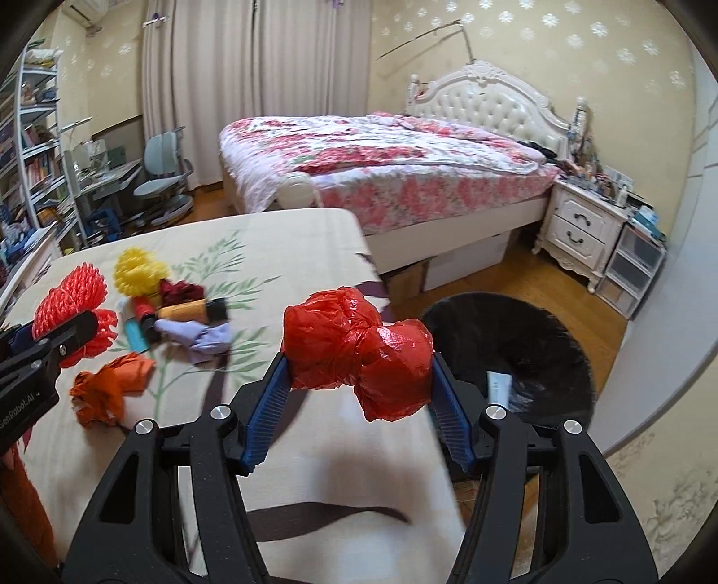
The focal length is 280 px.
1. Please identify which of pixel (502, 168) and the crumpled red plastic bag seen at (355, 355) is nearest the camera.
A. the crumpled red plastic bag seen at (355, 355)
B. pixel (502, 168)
A
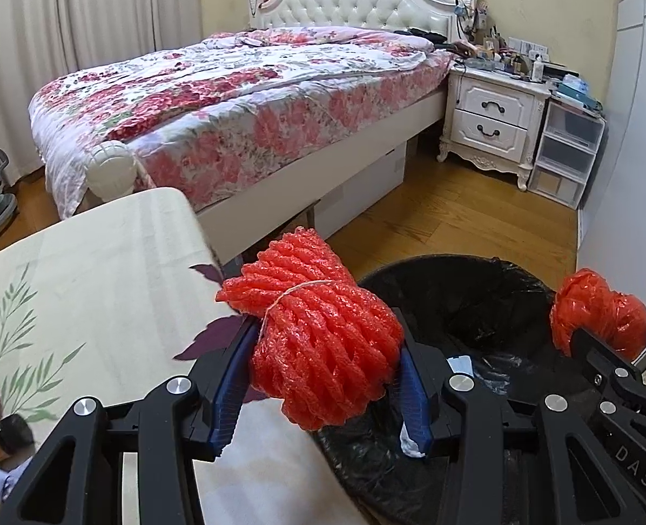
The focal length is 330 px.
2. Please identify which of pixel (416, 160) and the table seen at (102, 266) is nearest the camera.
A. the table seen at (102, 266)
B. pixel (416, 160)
A
